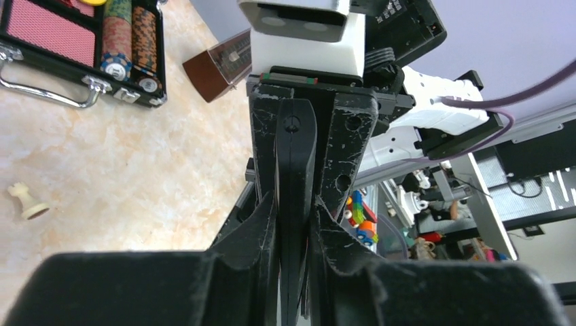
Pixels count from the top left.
From the lens, the spot at pixel (501, 81) is about 68.7 cm away.
The depth of the spot at pixel (178, 57) is 58.7 cm.
From the lens, the spot at pixel (460, 106) is about 35.5 cm away.
